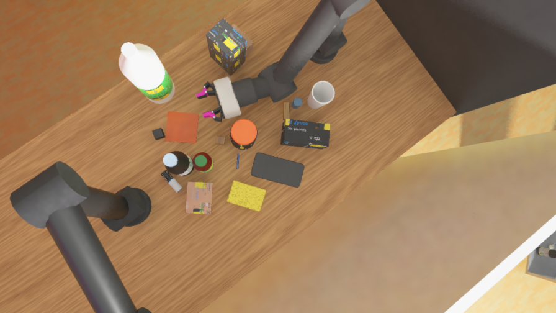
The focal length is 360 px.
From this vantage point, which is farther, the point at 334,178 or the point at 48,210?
the point at 334,178

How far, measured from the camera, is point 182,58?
3.535 ft

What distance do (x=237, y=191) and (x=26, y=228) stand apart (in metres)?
0.59

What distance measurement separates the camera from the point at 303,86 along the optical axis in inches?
43.86

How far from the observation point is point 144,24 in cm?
193.0

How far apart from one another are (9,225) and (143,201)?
0.38 m

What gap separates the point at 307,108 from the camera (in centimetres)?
111.0

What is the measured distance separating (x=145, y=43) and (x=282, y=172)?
4.227 feet

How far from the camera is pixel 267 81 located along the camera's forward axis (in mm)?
980

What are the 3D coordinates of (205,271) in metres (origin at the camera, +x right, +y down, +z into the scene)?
(-0.208, 0.330, 1.036)

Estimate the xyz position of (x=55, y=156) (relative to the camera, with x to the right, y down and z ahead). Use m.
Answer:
(-0.627, 0.001, 1.013)

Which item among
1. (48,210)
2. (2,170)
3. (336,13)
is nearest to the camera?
(48,210)

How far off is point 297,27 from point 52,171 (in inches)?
31.67

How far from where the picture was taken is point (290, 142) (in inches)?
39.98

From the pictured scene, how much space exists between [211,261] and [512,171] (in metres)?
0.82

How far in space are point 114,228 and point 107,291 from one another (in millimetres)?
275

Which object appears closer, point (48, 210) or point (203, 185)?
point (48, 210)

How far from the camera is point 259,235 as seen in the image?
1.06 m

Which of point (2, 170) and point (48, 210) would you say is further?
point (2, 170)

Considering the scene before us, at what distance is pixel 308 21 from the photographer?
32.35 inches

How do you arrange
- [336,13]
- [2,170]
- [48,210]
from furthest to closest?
[2,170]
[336,13]
[48,210]

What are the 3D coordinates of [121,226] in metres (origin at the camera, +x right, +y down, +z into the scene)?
(-0.399, 0.178, 0.916)

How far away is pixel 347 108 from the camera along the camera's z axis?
1.12 meters
